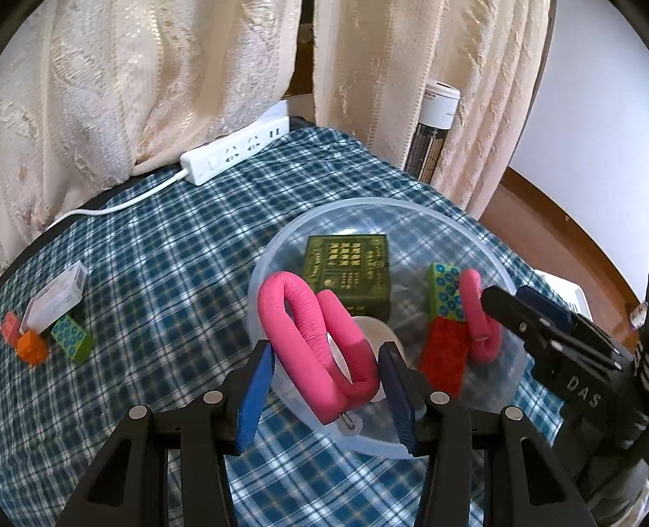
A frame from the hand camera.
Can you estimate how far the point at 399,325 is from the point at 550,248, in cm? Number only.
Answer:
202.2
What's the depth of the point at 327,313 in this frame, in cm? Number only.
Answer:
13.2
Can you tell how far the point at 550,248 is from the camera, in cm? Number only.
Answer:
141.7
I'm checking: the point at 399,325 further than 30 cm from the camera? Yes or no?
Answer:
No
